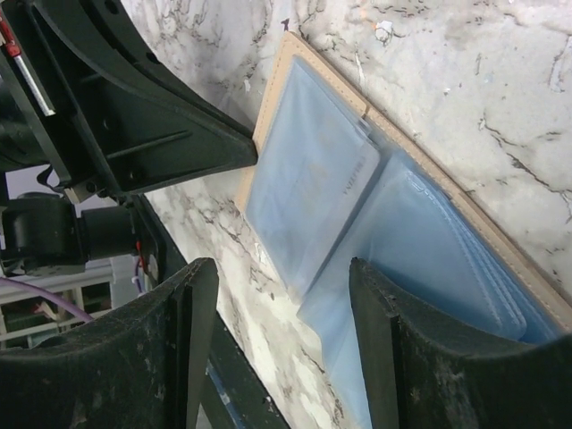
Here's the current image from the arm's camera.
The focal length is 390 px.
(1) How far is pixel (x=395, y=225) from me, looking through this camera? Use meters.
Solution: Pixel (x=395, y=225) sits about 0.131 m away.
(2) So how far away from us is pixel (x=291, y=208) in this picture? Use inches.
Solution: Depth: 7.2 in.
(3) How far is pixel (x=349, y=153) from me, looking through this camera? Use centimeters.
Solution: Close to 14.5 cm.
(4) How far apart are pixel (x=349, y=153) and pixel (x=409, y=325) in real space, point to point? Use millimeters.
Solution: Estimated: 80 mm.
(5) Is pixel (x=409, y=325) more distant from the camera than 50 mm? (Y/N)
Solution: Y.
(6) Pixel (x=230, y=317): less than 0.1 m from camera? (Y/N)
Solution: N.
